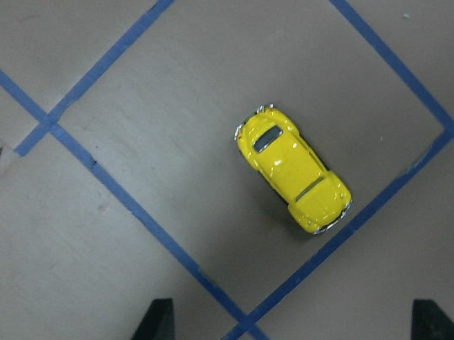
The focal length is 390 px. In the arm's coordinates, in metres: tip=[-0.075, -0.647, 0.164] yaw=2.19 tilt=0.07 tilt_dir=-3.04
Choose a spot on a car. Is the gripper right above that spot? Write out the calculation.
Car: pixel (294, 171)
Going straight down, the gripper lands at: (267, 224)
Error right in the image ≈ 0.019 m
Error up in the image ≈ 0.048 m
Image right, in the arm's axes = (cos(yaw), sin(yaw)) = (cos(2.19), sin(2.19)) = (-0.580, 0.814)
Image up, in the arm's axes = (-sin(yaw), cos(yaw)) = (-0.814, -0.580)
Move = error right × image right + error up × image up = 0.019 × (-0.580, 0.814) + 0.048 × (-0.814, -0.580) = (-0.050, -0.012) m
Target = tip + move = (-0.075, -0.647) + (-0.050, -0.012) = (-0.125, -0.659) m
Distance to move = √((-0.050)² + (-0.012)²) = 0.051 m
Lined up (within 0.02 m)? 0.051 ≥ 0.02, so no
